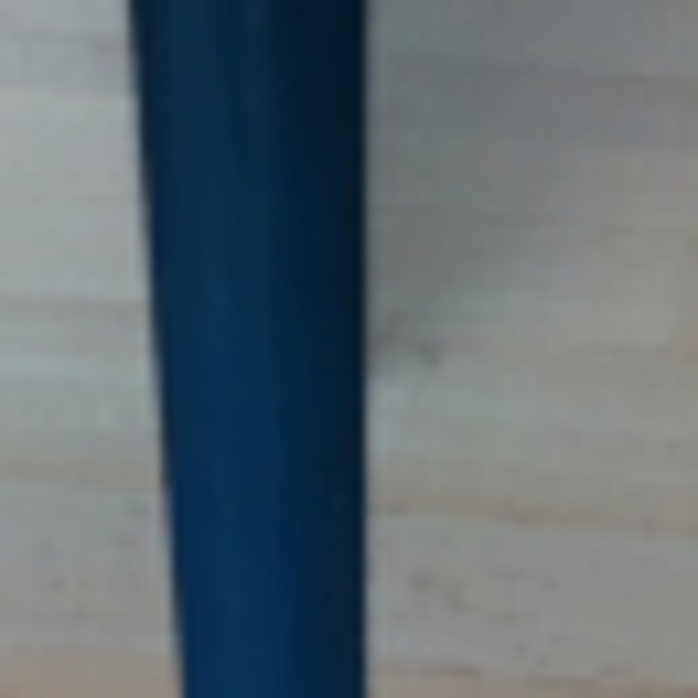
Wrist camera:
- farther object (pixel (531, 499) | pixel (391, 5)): pixel (531, 499)
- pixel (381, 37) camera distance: 25.6 cm
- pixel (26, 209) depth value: 26.7 cm
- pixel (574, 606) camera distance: 32.1 cm
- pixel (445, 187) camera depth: 27.1 cm
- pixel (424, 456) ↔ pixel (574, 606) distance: 5.0 cm
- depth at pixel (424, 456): 30.0 cm
